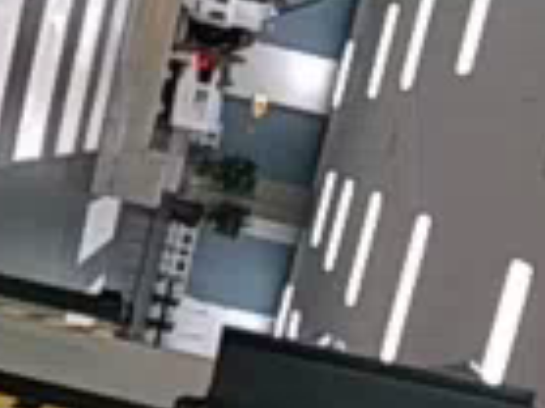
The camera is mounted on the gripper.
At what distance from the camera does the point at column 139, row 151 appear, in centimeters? 771.6
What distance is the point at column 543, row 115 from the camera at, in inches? 196.0
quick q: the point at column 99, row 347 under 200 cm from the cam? No.
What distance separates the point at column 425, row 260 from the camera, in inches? 262.5
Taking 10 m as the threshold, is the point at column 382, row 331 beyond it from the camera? No.
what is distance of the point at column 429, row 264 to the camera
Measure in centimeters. 655.9
